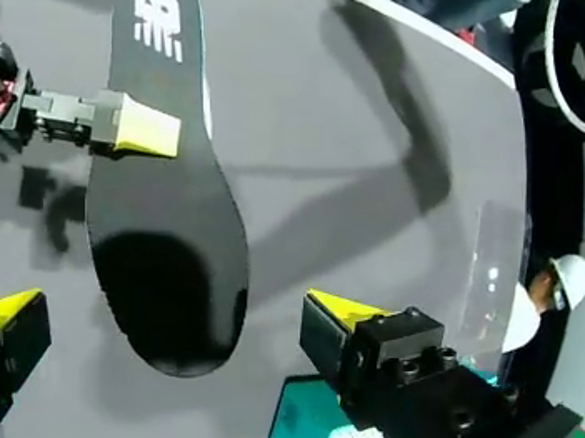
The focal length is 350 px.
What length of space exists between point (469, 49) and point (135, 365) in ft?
2.924

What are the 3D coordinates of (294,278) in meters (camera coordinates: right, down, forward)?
(0.004, 0.081, 0.477)

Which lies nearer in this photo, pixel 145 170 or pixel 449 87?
pixel 145 170

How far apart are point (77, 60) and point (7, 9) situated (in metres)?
0.147

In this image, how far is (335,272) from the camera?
0.507 m

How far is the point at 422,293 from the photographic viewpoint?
59.1cm

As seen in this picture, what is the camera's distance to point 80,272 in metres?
0.357

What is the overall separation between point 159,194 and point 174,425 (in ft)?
1.264

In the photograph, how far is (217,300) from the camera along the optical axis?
19.7 cm

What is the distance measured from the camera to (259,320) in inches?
17.97

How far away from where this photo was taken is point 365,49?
1.770ft

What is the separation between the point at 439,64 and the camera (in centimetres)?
62.6

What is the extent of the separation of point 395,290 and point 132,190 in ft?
1.591

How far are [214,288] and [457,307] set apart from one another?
1.982ft

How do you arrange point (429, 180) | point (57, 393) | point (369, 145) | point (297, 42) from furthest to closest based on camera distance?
point (429, 180), point (369, 145), point (297, 42), point (57, 393)

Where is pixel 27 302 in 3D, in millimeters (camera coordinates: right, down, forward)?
(-72, 27, 77)

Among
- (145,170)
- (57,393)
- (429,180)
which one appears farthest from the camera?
(429,180)

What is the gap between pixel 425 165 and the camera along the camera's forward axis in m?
0.590

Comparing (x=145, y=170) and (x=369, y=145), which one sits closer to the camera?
(x=145, y=170)

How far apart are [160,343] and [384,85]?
0.524 meters

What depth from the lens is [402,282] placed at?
567 mm

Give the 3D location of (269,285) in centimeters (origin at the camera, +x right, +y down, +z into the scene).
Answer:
(-2.8, 8.8, 46.2)
